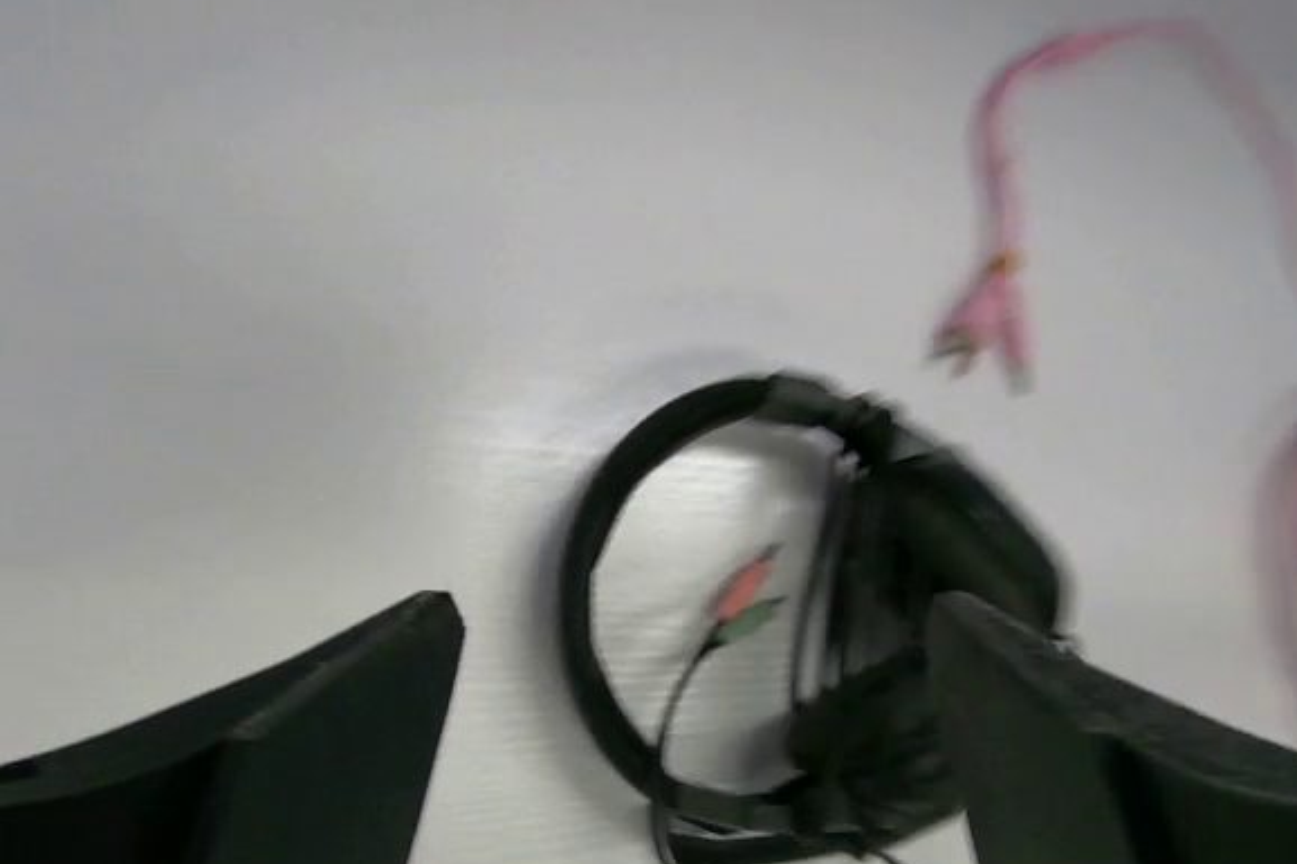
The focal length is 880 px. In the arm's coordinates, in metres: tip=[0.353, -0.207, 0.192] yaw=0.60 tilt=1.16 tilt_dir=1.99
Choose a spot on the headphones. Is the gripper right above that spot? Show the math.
Headphones: at (909, 568)
Spot straight below the gripper: (521, 669)
Gap right in the image ≈ 0.126 m
Gap up in the image ≈ 0.034 m
Image right, in the arm's axes = (cos(yaw), sin(yaw)) = (cos(0.60), sin(0.60)) = (0.825, 0.565)
Image up, in the arm's axes = (-sin(yaw), cos(yaw)) = (-0.565, 0.825)
Move = gap right × image right + gap up × image up = 0.126 × (0.825, 0.565) + 0.034 × (-0.565, 0.825) = (0.085, 0.099) m
New position = tip + move = (0.353, -0.207) + (0.085, 0.099) = (0.438, -0.108) m
Length of the move = √(0.085² + 0.099²) = 0.130 m
Lined up (within 0.02 m)? 0.130 ≥ 0.02, so no
